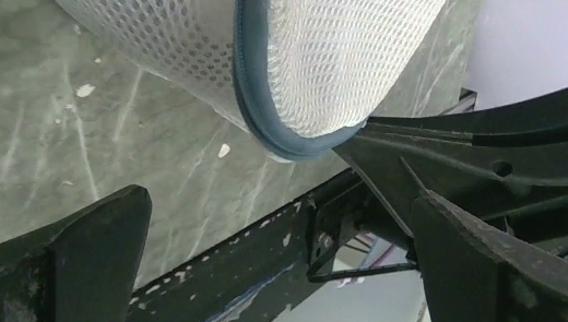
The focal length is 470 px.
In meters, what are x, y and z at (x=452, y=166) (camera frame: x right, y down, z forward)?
(0.079, 0.002, 0.219)

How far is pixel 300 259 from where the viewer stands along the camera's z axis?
0.438 m

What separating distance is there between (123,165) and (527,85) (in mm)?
565

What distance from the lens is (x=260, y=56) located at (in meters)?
0.117

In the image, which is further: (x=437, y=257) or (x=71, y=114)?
(x=71, y=114)

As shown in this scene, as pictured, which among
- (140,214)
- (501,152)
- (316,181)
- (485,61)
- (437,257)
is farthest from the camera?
(485,61)

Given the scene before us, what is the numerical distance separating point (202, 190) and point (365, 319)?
0.429 metres

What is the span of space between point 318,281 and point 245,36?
13.08 inches

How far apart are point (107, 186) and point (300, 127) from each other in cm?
14.3

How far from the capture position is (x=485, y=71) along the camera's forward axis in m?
0.654

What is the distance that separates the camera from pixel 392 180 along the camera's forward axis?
23.7 centimetres

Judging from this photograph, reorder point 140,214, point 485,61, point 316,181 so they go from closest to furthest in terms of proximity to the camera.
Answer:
point 140,214 → point 316,181 → point 485,61

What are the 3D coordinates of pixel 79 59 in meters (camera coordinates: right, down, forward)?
(-0.093, -0.046, 0.214)

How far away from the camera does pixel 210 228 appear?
0.328 m

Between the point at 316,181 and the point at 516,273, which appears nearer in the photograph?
the point at 516,273

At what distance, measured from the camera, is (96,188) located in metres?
0.247

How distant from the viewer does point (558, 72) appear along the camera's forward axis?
59.1cm

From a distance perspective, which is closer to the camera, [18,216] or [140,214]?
[140,214]

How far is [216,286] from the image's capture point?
1.169ft

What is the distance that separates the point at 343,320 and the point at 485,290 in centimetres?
52.6

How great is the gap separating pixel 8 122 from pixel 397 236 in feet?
1.161

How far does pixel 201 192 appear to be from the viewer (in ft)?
1.012

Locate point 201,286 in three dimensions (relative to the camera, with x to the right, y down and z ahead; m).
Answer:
(-0.059, 0.089, 0.343)
